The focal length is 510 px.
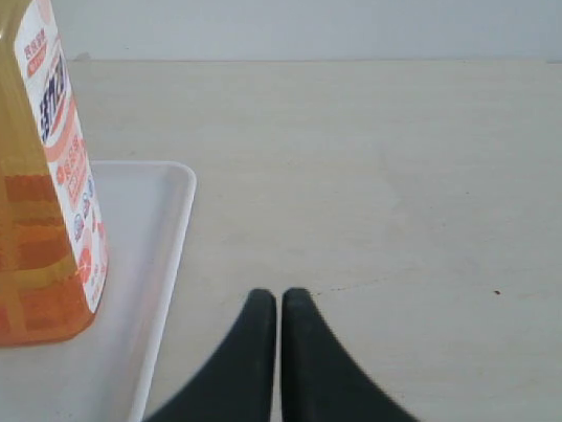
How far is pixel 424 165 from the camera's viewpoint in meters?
0.477

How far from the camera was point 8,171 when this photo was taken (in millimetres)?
246

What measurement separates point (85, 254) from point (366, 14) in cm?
46.9

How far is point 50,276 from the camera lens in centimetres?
28.8

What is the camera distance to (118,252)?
1.255 feet

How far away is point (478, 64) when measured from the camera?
2.177ft

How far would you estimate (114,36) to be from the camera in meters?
0.637

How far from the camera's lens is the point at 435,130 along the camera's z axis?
528 millimetres

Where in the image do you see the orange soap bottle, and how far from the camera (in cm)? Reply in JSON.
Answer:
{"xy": [16, 167], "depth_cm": 24.6}

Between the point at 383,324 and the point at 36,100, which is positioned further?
the point at 383,324

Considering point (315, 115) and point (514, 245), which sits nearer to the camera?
point (514, 245)

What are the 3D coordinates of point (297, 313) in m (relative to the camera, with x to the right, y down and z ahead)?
(0.003, 0.020, 0.103)

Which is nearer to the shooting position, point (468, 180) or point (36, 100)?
point (36, 100)

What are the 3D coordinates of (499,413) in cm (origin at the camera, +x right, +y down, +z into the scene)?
(12.0, 11.1, 29.1)

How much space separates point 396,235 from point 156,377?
20.3 cm

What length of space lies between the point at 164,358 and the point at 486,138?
378 millimetres

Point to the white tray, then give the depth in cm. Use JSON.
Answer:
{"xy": [153, 261], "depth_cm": 37.6}

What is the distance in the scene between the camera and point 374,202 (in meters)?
0.434

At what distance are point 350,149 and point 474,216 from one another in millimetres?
136
